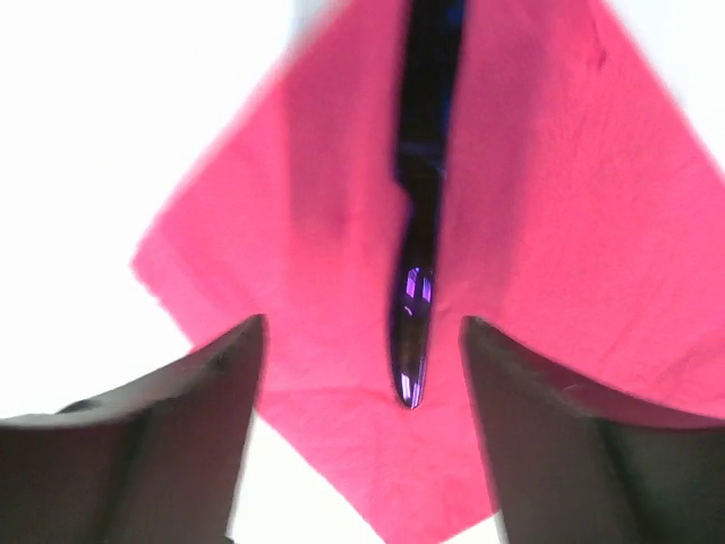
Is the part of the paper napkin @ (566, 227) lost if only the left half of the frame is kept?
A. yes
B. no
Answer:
A
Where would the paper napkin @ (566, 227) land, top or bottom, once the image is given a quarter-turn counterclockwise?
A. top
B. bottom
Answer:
A
